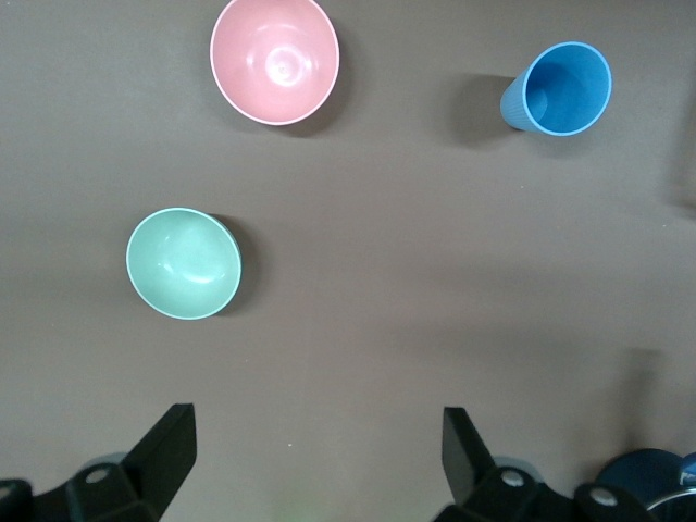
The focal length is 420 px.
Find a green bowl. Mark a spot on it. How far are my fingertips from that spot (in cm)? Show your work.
Where the fingertips would meet: at (323, 415), depth ≈ 16.4 cm
Green bowl: at (182, 255), depth ≈ 54.0 cm
Ahead = object depth - fingertip depth = 54.0 - 16.4 = 37.6 cm
Right of the fingertips ≈ -20.6 cm
Down from the fingertips ≈ -7.0 cm
Total distance = √(ahead² + right² + down²) = √(37.6² + (-20.6)² + (-7.0)²) = 43.4 cm
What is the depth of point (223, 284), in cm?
53.5
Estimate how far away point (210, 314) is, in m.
0.51
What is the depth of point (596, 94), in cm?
41.1
